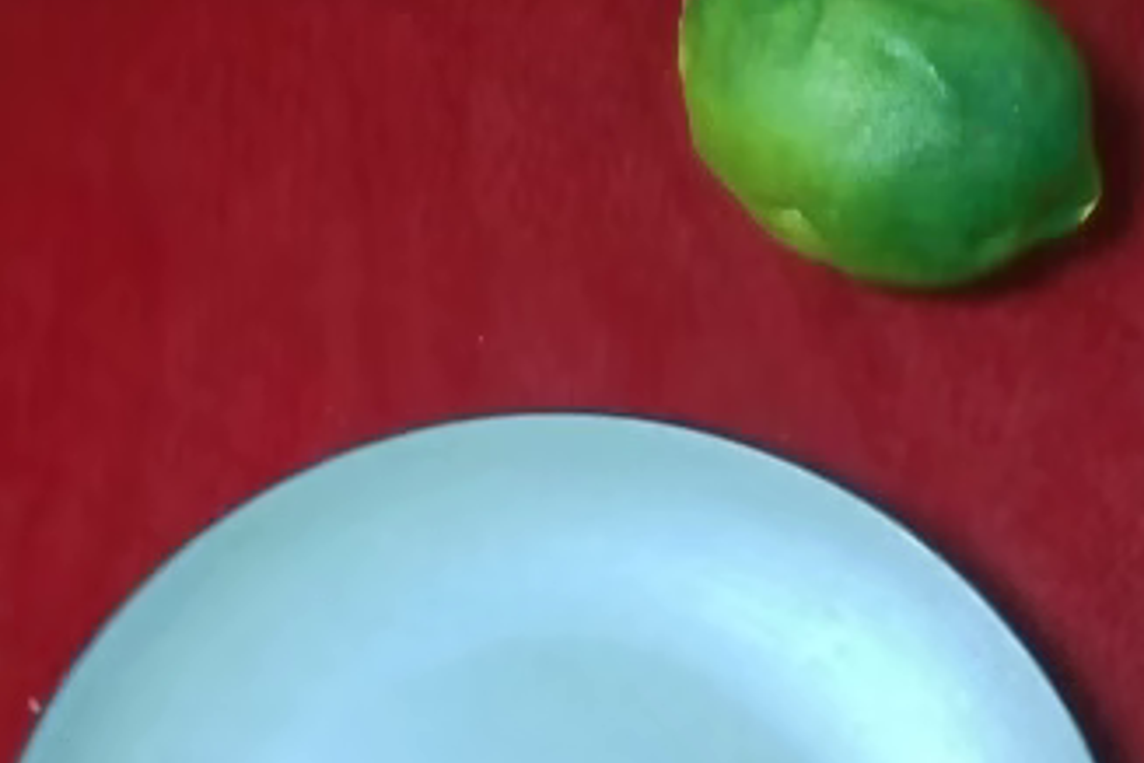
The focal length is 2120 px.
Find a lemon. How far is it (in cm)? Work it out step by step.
Position in the image: (883, 96)
Endpoints: (690, 128), (1086, 77)
Span in the image = √((1086 - 690)² + (128 - 77)²) = 399 px
Physical span ≈ 7.7 cm
Depth = focal length · physical span / span in the image = 2120 · 7.7 / 399 = 40.9 cm
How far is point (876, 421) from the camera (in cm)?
45.1
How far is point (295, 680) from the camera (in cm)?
44.3
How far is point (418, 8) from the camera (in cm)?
49.5
